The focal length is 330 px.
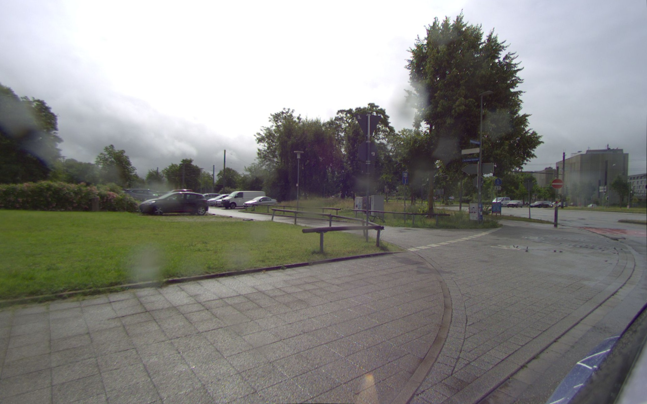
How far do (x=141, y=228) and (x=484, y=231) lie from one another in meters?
13.5

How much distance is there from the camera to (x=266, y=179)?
4726cm

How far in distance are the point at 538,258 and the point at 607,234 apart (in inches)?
405

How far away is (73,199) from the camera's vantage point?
62.5ft

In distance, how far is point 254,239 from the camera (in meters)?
9.06

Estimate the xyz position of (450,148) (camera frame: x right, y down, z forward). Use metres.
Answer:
(8.02, -2.88, 20.39)

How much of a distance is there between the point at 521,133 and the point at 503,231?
18841 millimetres

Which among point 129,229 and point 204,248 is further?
point 129,229

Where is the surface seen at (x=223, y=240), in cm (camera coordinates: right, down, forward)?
(-250, 108, 876)

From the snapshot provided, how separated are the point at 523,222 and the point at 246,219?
55.5 ft

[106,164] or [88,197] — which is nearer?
[88,197]

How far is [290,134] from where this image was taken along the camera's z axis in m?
40.4

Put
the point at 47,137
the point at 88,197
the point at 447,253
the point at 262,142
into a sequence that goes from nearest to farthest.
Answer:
the point at 447,253 < the point at 88,197 < the point at 262,142 < the point at 47,137

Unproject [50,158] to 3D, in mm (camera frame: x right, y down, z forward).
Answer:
(-47063, -6680, 58625)

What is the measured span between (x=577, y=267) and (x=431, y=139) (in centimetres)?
1383

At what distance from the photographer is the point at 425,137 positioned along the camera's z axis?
19.8 meters

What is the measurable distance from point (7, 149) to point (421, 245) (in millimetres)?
70337

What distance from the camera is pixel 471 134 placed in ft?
68.2

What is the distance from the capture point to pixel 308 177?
40630mm

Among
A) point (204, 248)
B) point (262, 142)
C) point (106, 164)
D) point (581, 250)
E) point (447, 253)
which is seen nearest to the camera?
point (204, 248)

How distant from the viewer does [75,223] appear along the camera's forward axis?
11657 mm

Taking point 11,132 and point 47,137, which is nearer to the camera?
point 11,132

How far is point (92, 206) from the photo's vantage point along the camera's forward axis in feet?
63.4
